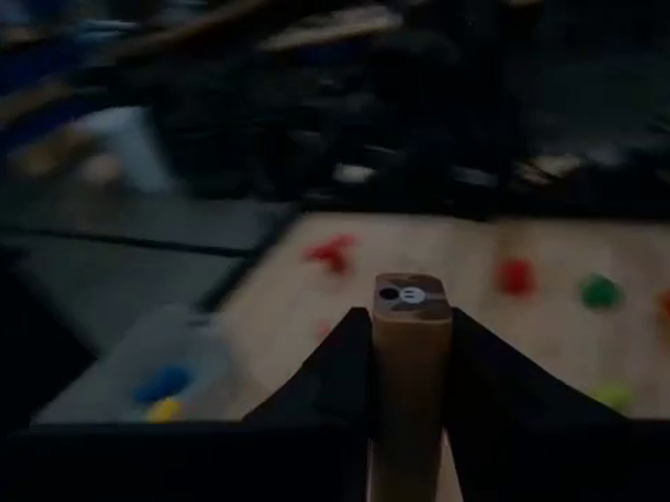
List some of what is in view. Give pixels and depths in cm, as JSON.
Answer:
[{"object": "plain wood bar", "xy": [409, 366], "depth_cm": 8.5}]

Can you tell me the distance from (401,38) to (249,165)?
2671 mm

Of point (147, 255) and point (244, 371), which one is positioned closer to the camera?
point (244, 371)

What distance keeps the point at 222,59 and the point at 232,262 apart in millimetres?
1943

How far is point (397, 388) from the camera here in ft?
0.28

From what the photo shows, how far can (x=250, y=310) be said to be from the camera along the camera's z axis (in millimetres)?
676

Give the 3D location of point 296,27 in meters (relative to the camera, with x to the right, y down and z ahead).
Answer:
(-0.272, -1.617, 3.291)

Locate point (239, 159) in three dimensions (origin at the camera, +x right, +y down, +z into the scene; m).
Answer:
(-0.621, -0.599, 3.020)

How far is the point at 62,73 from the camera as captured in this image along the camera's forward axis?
3895mm

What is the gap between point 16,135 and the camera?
167.25 inches

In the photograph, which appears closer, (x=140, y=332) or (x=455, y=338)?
(x=455, y=338)

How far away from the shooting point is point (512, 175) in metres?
0.64

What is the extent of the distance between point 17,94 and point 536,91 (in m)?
4.20

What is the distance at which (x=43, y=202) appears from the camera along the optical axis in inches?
170.84

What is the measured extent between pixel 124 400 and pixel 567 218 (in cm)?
63.3

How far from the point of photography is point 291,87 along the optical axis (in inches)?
151.77

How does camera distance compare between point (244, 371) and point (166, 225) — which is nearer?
point (244, 371)

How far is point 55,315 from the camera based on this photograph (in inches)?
63.65
